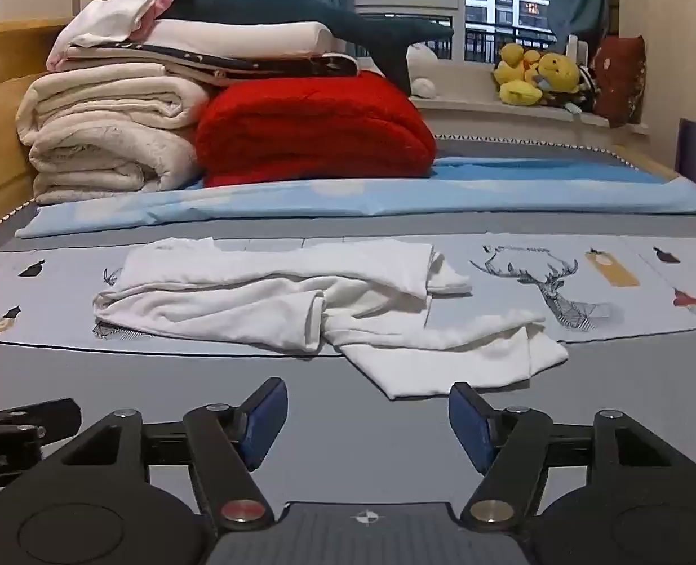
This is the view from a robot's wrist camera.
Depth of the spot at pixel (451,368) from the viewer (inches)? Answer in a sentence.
Along the camera's viewing axis, the spot at pixel (451,368) is 17 in out.
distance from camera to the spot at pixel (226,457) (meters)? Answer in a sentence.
Looking through the camera, the spot at pixel (226,457) is about 0.07 m away.
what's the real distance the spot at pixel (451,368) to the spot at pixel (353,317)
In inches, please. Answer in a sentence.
A straight line from the spot at pixel (451,368) to the spot at pixel (353,317) would be 5 in long.
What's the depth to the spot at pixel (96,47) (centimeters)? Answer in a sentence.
The estimated depth of the spot at pixel (96,47) from the camera is 87 cm.
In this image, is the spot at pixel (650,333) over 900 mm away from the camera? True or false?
False.
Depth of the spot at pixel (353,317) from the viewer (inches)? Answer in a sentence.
The distance from the camera to the spot at pixel (353,317) is 19 in.
